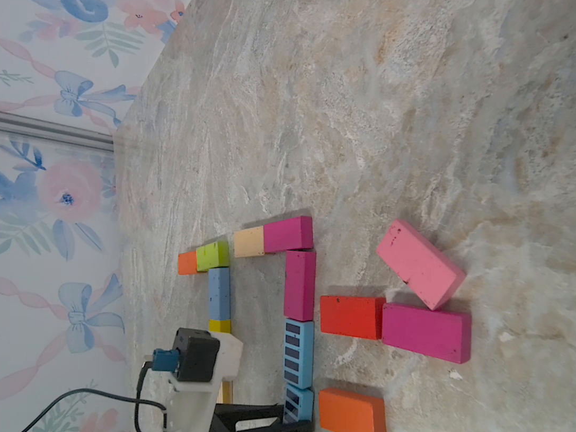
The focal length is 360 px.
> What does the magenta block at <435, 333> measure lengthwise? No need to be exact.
~6 cm
